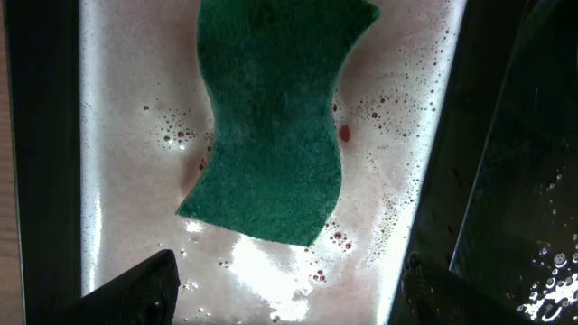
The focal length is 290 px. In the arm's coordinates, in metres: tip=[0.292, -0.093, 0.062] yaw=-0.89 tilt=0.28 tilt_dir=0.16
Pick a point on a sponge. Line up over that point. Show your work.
Sponge: pixel (266, 116)
Where the gripper would land: (277, 219)
Error right in the picture ≈ -0.004 m
Error up in the picture ≈ 0.046 m
Picture right, in the arm's axes = (cos(yaw), sin(yaw)) = (cos(-0.89), sin(-0.89)) = (0.629, -0.777)
Picture up, in the arm's axes = (-sin(yaw), cos(yaw)) = (0.777, 0.629)
Move = error right · picture right + error up · picture up = -0.004 · (0.629, -0.777) + 0.046 · (0.777, 0.629) = (0.033, 0.032) m
New position = tip + move = (0.292, -0.093) + (0.033, 0.032) = (0.325, -0.061) m
Distance to move = √(0.033² + 0.032²) = 0.046 m
Already lined up (within 0.02 m)? 0.046 ≥ 0.02, so no
